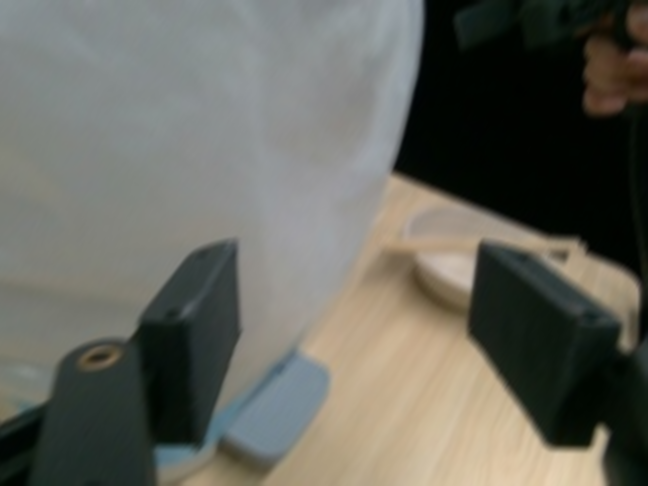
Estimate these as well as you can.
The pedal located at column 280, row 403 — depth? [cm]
Around 24.2 centimetres.
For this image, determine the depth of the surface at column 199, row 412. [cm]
It's about 7.6 centimetres away.
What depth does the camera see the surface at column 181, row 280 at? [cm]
Estimated at 8.3 centimetres.
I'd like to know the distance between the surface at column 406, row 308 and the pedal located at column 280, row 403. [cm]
Straight line: 16.4 centimetres.
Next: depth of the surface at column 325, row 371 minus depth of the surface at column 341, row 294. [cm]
Roughly -10.8 centimetres.
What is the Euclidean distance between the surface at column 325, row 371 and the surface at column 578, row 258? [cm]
Estimated: 36.6 centimetres.
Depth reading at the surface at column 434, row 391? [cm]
Roughly 30.5 centimetres.
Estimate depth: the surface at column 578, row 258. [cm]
I'd say 49.1 centimetres.
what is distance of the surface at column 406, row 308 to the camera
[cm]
Close to 37.3 centimetres.
